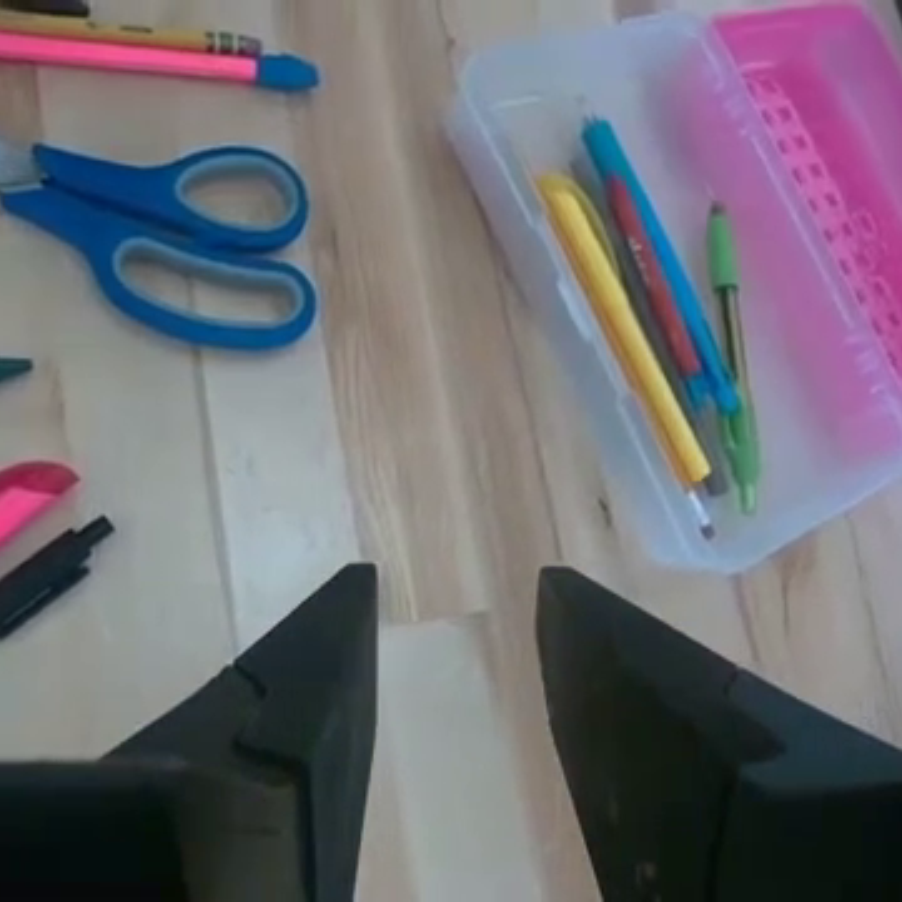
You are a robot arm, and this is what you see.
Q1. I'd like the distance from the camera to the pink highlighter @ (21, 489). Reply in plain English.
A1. I'd say 22.9 cm.

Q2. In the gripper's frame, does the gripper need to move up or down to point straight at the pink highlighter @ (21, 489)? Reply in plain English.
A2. In the gripper's frame, pointing straight at the pink highlighter @ (21, 489) requires the gripper to move down.

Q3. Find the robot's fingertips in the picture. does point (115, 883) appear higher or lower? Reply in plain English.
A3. Point (115, 883) is lower in the picture.

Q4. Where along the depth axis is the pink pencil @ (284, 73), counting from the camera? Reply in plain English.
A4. Somewhere near 30.3 cm.

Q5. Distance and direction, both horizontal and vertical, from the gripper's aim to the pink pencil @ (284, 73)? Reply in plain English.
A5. 4.8 cm left and 8.2 cm up should do it.

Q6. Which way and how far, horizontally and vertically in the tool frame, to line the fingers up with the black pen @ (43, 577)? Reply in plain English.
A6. To line the gripper up with the black pen @ (43, 577) in its own frame, it should move 10.6 cm left and 5.7 cm down.

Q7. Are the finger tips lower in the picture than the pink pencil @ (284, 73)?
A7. Yes.

